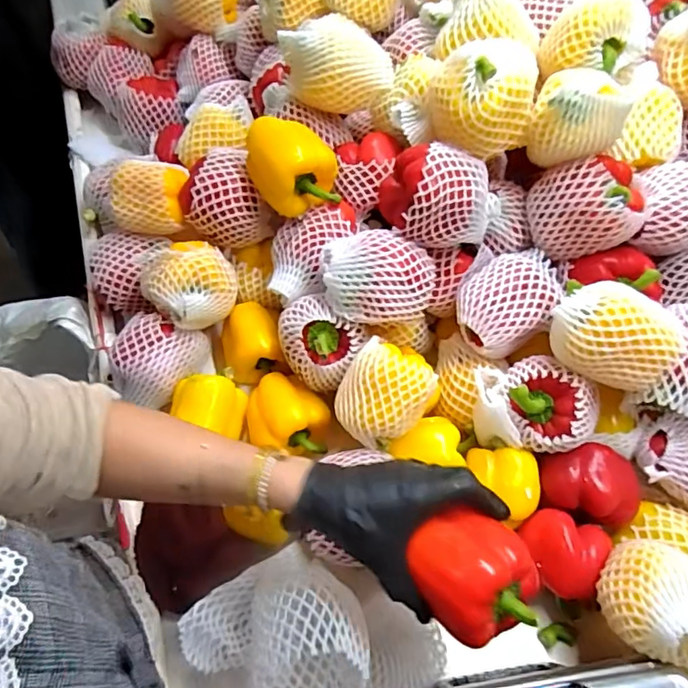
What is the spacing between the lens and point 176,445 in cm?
39.0

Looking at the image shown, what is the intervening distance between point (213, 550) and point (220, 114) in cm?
50.5

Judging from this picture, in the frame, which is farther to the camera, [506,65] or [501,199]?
[501,199]

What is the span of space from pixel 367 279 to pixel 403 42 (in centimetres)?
32.3

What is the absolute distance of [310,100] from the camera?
1.949ft

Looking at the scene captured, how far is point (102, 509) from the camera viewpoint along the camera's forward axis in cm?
68.7

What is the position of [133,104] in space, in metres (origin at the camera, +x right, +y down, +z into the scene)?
(-0.309, -0.351, 0.762)

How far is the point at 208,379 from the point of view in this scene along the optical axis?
1.821ft

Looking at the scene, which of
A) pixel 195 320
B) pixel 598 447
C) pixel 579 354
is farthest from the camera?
pixel 195 320

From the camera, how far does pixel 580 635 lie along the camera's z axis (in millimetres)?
500

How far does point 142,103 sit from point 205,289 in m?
0.377

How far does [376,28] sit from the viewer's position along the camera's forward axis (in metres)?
0.662

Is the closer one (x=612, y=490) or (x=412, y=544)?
(x=412, y=544)

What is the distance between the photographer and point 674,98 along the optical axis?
53.2cm

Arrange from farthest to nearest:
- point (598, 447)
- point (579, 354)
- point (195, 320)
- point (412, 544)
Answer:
point (195, 320), point (598, 447), point (579, 354), point (412, 544)

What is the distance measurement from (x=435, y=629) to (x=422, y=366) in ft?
0.766

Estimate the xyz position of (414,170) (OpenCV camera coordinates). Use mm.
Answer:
(68, -167, 500)

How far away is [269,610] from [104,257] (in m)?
0.435

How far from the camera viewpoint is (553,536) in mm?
491

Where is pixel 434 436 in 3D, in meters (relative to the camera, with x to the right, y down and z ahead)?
(0.092, 0.094, 0.528)

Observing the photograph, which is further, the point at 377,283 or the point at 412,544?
the point at 377,283

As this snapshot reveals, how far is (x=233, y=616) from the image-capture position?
45.8 centimetres

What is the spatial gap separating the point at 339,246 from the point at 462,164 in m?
0.143
